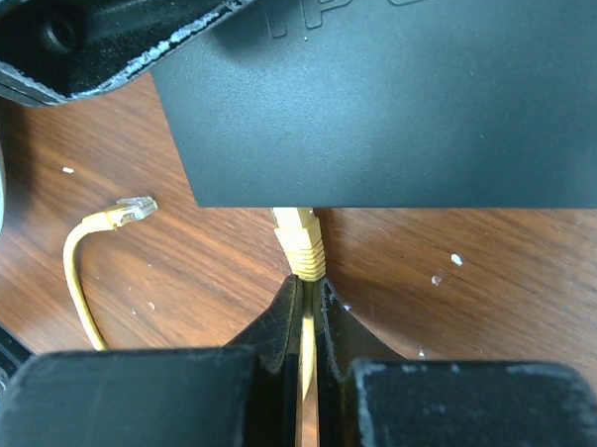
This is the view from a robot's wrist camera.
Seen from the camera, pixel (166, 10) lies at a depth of 7 cm.
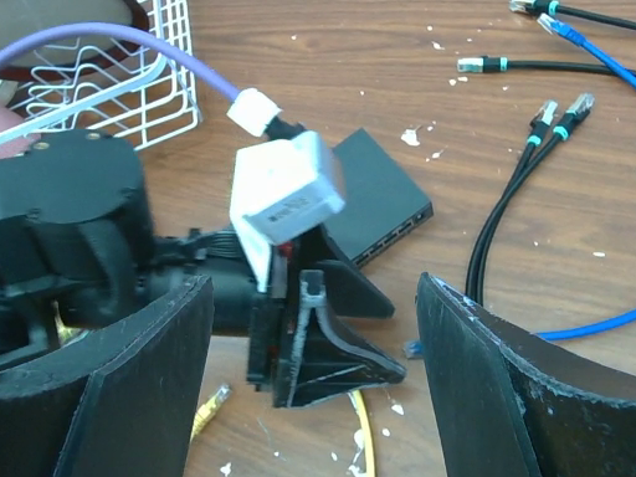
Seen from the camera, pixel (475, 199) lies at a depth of 41 cm.
